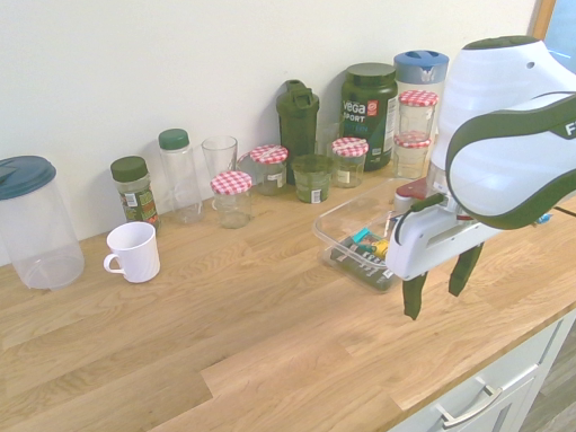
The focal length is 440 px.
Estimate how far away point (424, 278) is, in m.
0.559
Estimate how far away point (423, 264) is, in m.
0.527
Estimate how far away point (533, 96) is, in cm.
41.4
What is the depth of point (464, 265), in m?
0.614
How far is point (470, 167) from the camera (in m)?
0.366
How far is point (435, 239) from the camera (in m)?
0.520
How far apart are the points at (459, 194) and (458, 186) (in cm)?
0.8
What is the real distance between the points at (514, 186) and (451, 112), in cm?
14.6
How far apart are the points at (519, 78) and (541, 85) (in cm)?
2.0
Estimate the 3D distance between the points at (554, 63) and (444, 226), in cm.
18.8
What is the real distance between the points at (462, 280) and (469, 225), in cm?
11.3
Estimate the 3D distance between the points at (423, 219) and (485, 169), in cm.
14.6
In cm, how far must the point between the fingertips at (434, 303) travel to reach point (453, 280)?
4.6
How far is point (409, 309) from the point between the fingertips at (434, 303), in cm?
5.1
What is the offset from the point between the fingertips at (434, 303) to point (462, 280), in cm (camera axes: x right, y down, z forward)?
3.7, -3.4, -0.7
